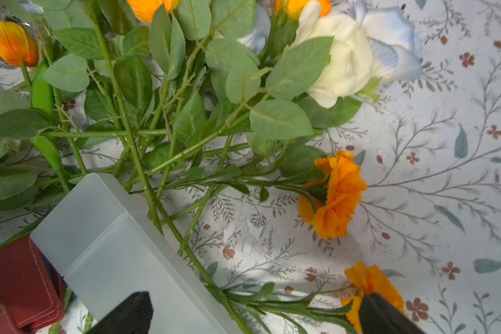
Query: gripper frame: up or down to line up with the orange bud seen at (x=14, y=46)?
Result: Up.
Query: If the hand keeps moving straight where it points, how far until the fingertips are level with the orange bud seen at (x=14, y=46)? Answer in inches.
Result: About 8.0 in.
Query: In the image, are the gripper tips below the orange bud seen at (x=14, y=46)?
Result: Yes.
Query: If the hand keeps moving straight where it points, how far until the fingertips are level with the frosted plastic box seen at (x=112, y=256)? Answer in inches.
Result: About 2.5 in.
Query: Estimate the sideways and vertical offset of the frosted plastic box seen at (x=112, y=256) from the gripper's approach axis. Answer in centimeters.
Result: 11.0 cm left, then 3.8 cm down.
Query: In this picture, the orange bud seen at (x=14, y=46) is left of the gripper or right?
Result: Left.
